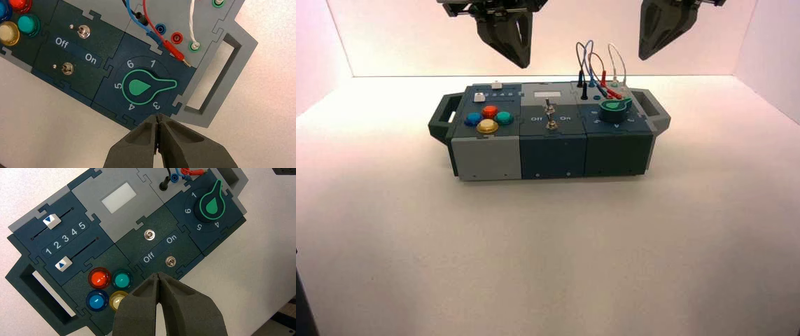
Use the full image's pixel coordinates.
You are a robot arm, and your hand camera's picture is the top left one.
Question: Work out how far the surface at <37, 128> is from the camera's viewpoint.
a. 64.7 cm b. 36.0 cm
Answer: b.

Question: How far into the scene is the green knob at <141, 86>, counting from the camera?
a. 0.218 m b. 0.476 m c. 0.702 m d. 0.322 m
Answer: a.

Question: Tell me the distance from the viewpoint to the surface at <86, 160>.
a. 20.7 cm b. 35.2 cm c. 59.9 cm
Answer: b.

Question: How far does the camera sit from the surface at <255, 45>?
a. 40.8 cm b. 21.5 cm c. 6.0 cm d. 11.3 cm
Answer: b.

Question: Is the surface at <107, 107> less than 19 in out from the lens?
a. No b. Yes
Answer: b.

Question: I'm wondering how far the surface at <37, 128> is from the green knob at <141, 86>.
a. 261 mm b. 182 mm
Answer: a.

